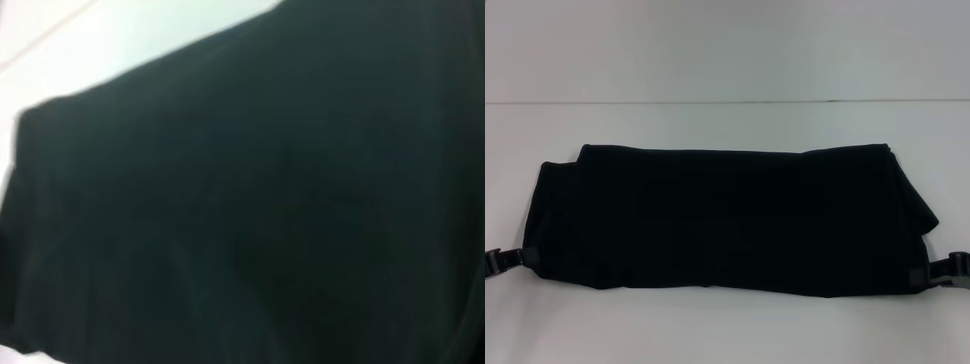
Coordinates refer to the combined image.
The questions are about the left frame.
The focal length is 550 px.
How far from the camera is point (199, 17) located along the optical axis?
412mm

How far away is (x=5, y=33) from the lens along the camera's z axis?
775mm

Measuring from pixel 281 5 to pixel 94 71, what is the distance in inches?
9.89

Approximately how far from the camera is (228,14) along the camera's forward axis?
0.384 meters

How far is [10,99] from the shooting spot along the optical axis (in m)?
0.685

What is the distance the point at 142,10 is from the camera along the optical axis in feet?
1.592

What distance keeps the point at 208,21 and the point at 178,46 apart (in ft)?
0.115

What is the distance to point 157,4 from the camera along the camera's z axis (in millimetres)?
466

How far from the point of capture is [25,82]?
65.8 cm

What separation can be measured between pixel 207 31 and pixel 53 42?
29.8cm

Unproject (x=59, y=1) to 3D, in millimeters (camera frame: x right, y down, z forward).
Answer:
(-210, -208, 649)

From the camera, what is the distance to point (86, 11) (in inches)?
22.83

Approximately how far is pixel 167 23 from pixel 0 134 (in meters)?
0.331

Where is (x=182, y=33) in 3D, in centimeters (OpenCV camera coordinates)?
(-4.5, -11.3, 42.4)

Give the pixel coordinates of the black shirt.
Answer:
[276,220]
